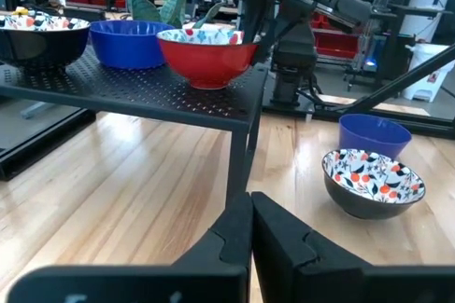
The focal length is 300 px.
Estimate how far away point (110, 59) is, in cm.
38.5
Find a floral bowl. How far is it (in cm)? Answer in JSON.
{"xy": [36, 41], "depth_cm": 30.3}
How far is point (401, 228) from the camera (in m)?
0.371
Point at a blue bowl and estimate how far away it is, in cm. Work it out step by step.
Position in the image: (389, 134)
Edge pixels: (339, 128), (408, 142)
Apparent span = sqrt((408 - 339)^2 + (142 - 128)^2) = 70 px
Actual span ≈ 11.1 cm
Distance from the camera = focal length * actual span / apparent span = 300 * 11.1 / 70 = 47.6 cm
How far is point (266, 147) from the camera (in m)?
0.528
